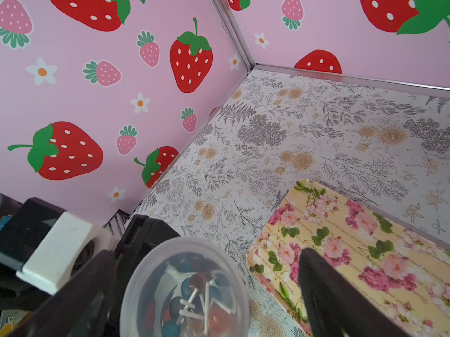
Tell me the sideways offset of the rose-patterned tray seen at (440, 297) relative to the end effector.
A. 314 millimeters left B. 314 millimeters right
B. 314 millimeters right
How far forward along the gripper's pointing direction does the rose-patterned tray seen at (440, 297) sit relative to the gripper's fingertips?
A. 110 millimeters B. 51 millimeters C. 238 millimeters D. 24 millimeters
A. 110 millimeters
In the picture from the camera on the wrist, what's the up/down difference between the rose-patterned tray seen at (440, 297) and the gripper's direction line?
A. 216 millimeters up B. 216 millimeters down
B. 216 millimeters down
